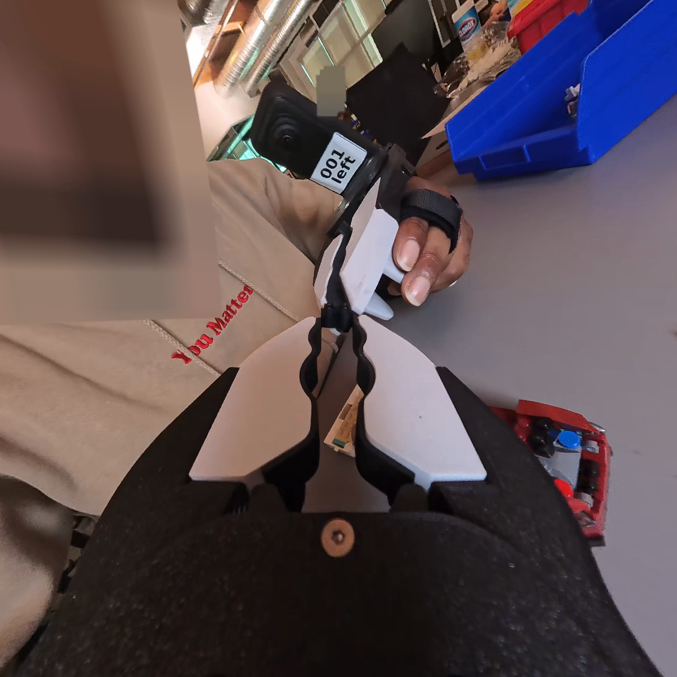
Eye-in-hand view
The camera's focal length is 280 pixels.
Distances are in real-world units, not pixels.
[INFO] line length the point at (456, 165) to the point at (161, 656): 57 cm
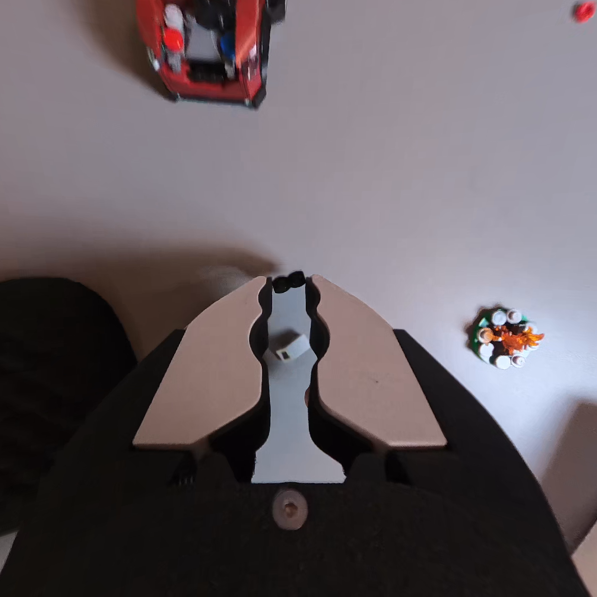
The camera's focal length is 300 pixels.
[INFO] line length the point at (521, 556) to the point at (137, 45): 23 cm
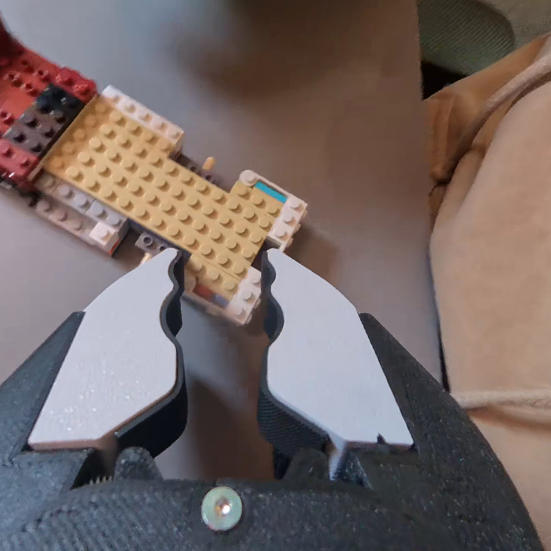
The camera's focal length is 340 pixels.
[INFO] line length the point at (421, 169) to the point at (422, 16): 23 cm
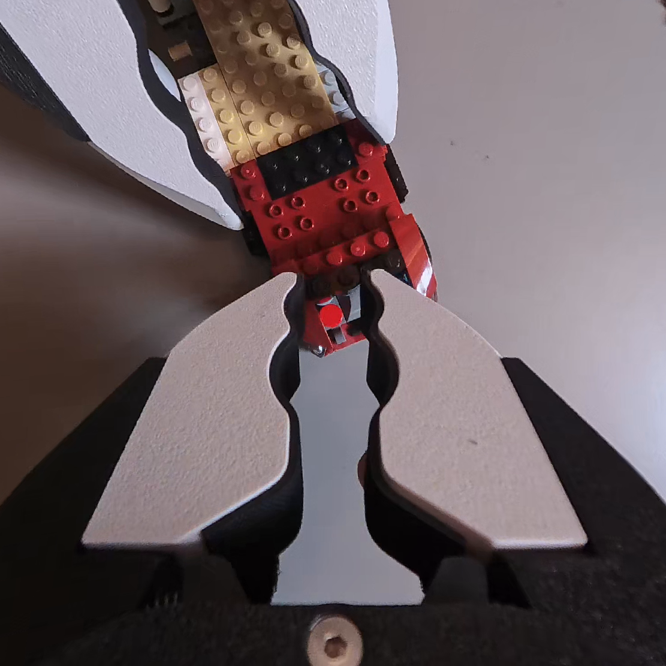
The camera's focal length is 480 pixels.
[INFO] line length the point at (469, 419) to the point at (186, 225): 15 cm
